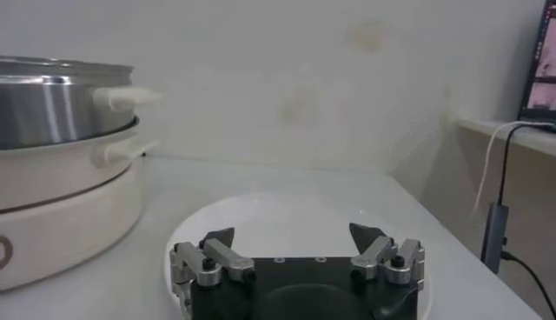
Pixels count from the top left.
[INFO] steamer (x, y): (60,96)
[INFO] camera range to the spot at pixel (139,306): 28cm
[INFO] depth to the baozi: baozi not visible
